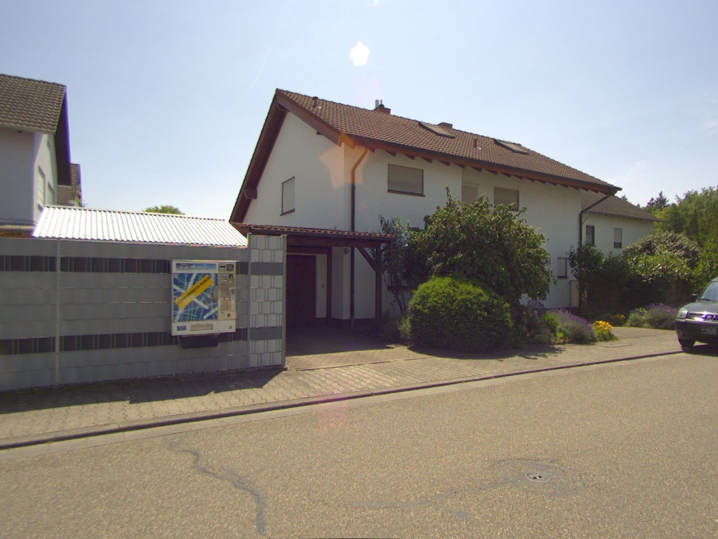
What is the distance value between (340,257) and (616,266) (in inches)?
439

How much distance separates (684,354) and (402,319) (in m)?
5.82

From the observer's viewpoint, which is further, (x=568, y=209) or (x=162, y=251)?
(x=568, y=209)

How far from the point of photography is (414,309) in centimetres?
983

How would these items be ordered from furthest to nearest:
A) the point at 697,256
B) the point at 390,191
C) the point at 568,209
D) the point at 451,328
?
the point at 568,209 > the point at 697,256 > the point at 390,191 > the point at 451,328

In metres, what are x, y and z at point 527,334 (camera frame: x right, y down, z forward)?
(3.90, 1.45, 10.22)

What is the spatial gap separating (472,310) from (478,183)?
31.2 ft

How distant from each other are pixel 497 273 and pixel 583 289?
441 inches

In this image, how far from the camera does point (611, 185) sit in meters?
19.3

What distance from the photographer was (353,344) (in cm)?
980

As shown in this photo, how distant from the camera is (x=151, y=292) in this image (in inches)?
247

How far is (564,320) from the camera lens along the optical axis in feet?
36.3

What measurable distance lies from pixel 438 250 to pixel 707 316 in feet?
20.8

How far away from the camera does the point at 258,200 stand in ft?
67.1

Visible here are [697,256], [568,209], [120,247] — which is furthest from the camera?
[568,209]

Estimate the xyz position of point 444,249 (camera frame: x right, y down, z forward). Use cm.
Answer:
(210, -48, 1083)

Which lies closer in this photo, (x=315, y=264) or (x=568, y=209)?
(x=315, y=264)

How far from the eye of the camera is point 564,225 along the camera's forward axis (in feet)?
65.3

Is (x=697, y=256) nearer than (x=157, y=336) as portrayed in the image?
No

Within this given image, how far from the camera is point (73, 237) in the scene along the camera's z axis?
6.19 metres

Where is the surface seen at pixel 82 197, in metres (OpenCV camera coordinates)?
(-24.50, -6.09, 39.02)

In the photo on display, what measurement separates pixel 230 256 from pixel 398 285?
608 centimetres

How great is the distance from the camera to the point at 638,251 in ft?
67.3
